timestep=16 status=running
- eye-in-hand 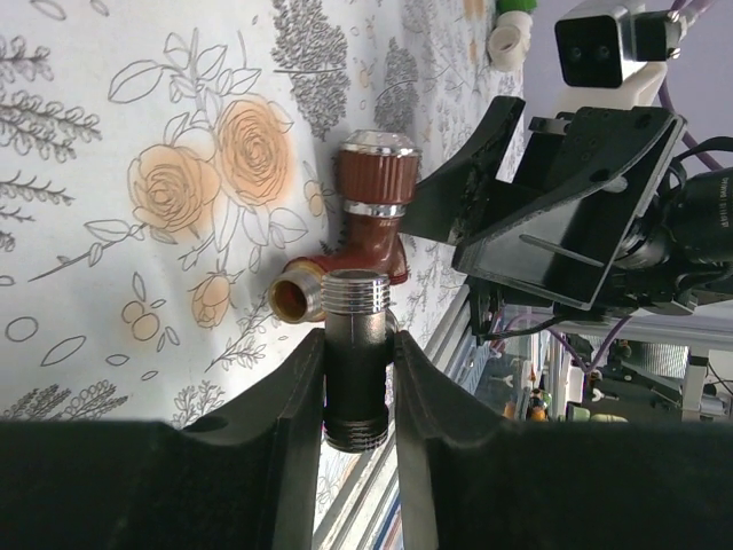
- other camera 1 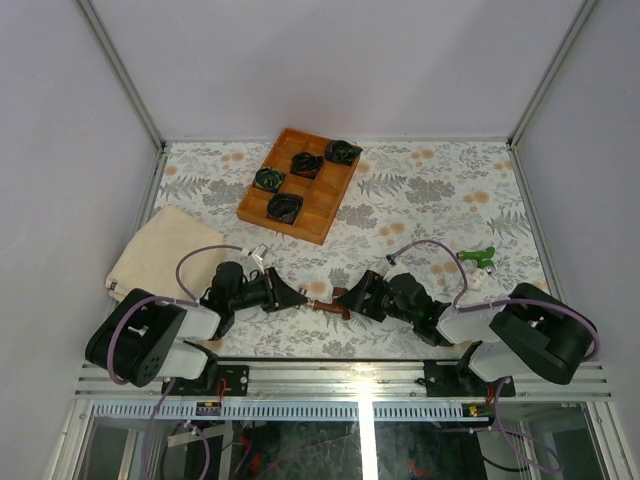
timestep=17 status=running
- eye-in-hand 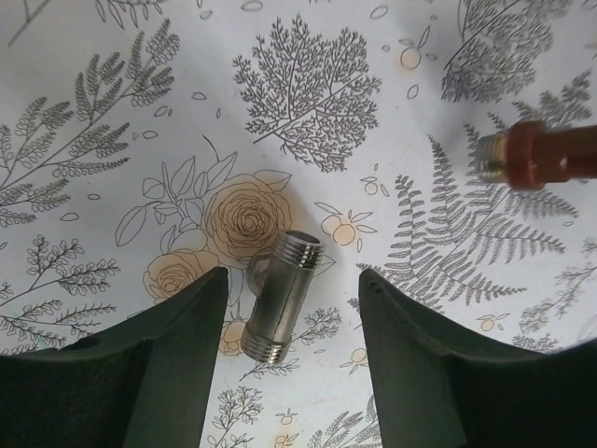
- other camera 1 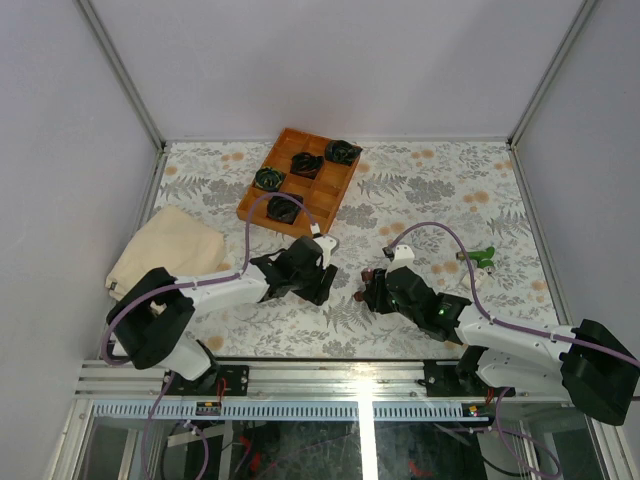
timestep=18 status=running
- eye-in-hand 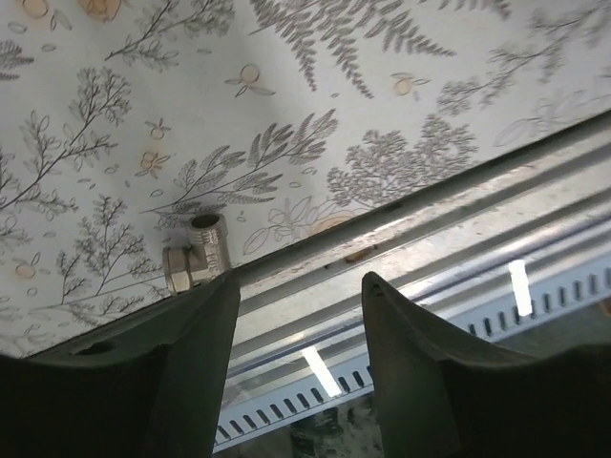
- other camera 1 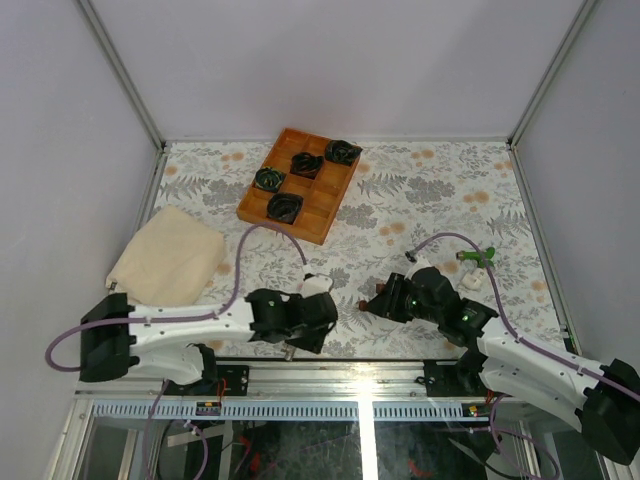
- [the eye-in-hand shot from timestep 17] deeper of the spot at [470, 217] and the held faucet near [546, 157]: The spot at [470, 217].
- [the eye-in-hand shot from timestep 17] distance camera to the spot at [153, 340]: 76mm.
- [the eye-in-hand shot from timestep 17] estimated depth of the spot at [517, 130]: 135mm.
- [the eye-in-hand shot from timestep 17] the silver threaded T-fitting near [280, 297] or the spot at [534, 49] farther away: The spot at [534, 49].
